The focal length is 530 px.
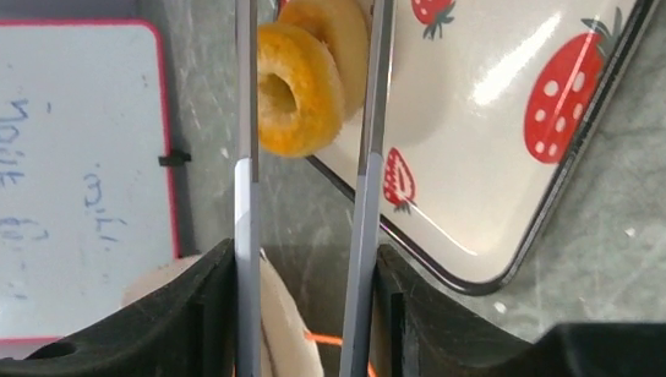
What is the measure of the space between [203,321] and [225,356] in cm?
2.2

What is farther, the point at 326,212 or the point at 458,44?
the point at 326,212

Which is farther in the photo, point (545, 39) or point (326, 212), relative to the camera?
point (326, 212)

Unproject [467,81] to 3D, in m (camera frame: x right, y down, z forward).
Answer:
(0.077, -0.061, 0.305)

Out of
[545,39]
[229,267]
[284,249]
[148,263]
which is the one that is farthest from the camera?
[148,263]

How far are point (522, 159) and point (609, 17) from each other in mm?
82

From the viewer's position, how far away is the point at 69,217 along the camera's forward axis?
0.68m

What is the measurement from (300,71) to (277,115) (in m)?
0.04

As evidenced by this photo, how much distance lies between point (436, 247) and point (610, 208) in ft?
0.37

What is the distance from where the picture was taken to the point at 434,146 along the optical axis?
0.34 m

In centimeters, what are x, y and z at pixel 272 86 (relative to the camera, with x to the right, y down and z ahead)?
(-4.0, -6.8, 35.2)

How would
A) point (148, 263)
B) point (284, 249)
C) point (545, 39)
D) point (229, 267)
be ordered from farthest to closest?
point (148, 263) → point (284, 249) → point (545, 39) → point (229, 267)

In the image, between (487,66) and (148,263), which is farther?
(148,263)

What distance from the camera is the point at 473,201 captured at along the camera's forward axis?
320 millimetres

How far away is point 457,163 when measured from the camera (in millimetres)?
323

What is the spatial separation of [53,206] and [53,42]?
0.20 metres

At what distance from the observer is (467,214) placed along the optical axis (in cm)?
32.5

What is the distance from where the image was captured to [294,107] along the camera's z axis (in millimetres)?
342

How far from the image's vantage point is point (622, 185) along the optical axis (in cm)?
25.0

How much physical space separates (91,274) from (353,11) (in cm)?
53.9

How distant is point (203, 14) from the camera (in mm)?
559

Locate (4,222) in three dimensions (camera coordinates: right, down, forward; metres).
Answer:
(-0.419, 0.043, 0.669)

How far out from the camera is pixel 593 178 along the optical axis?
26.1 cm
